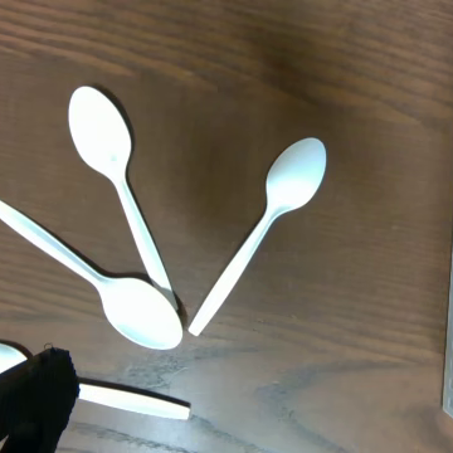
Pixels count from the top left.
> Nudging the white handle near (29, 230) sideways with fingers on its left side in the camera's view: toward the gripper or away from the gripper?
Toward the gripper
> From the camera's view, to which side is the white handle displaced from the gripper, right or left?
Left
